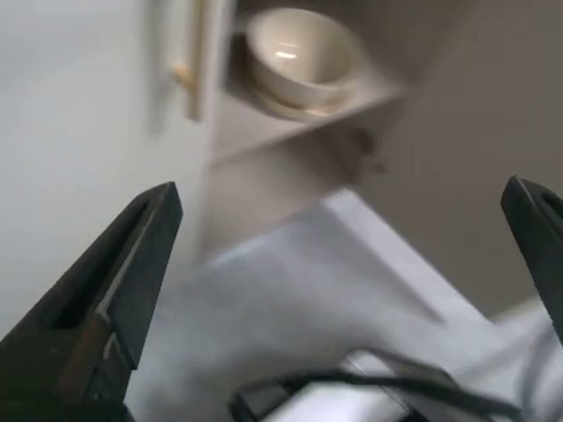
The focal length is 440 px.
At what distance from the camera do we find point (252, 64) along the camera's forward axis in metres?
0.58

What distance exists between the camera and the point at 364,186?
0.90 m

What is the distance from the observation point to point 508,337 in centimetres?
100.6

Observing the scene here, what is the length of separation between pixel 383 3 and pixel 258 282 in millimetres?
567

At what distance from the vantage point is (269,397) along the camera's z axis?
1.967 feet

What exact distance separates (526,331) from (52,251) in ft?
3.42

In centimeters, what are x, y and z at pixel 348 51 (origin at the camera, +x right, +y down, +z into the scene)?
(9.6, -22.6, 61.4)

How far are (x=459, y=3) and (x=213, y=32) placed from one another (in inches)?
17.23

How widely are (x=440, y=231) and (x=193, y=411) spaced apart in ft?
1.82

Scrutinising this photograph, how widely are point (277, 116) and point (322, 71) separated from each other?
110 millimetres

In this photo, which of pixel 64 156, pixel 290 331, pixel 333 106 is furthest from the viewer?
pixel 290 331

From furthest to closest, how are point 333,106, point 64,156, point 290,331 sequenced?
point 290,331 → point 333,106 → point 64,156

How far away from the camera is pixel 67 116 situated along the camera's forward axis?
0.33 metres

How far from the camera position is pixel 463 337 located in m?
0.97

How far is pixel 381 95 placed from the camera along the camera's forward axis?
0.66m

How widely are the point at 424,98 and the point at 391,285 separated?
1.472 feet

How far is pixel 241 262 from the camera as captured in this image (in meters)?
0.92

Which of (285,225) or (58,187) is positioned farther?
(285,225)

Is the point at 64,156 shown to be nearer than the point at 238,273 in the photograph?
Yes

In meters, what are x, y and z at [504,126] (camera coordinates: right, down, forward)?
(0.335, -0.127, 0.629)

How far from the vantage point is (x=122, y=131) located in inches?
14.69

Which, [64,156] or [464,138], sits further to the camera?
[464,138]

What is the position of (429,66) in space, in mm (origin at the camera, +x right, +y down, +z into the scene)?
(235, -229, 674)
